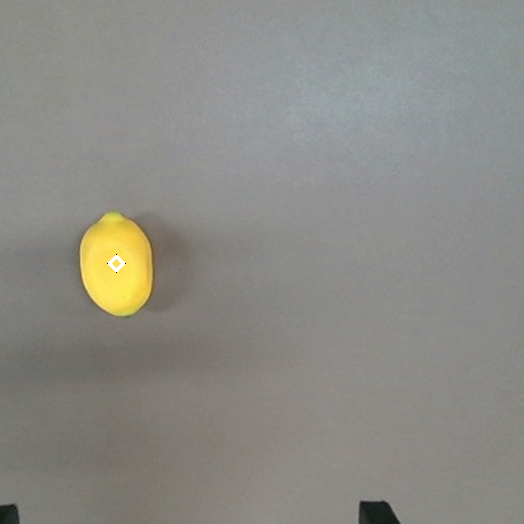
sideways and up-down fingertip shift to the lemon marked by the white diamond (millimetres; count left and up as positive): [+79, +56]
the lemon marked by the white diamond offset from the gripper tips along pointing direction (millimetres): 326
